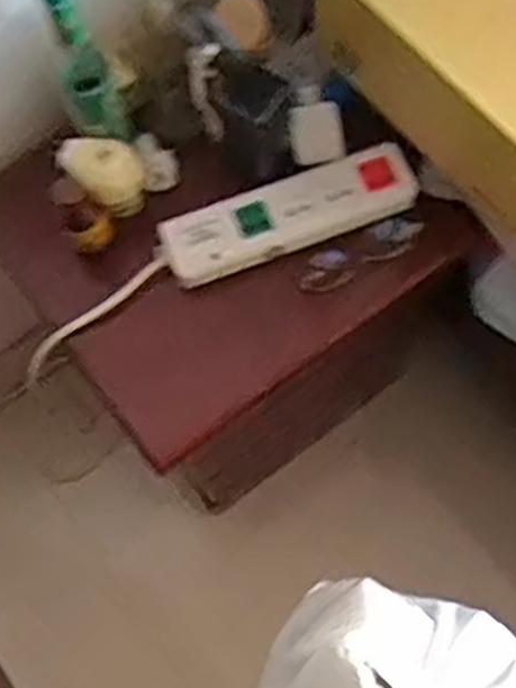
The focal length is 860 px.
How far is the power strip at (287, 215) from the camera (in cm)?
83.9
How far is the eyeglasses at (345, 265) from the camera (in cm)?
84.8
